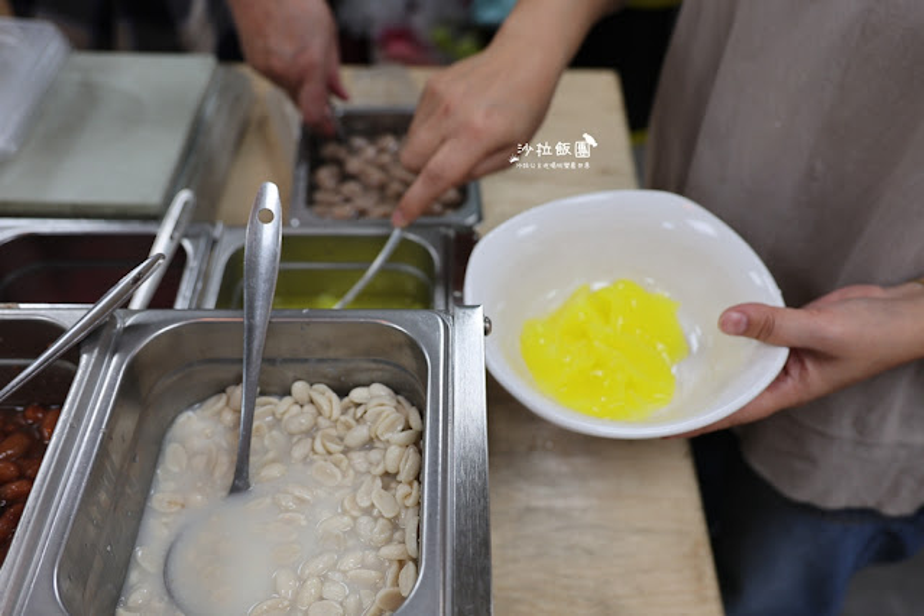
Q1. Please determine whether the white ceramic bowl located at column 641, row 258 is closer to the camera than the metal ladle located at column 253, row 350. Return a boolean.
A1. False

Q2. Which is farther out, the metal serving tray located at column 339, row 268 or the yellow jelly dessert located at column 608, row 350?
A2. The metal serving tray.

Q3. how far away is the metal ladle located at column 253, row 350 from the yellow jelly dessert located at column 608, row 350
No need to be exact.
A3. 20 cm.

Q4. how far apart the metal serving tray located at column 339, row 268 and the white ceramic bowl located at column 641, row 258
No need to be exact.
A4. 20 cm.

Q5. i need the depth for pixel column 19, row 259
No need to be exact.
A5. 59 cm.

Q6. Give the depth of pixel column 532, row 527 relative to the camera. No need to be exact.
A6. 53 cm.

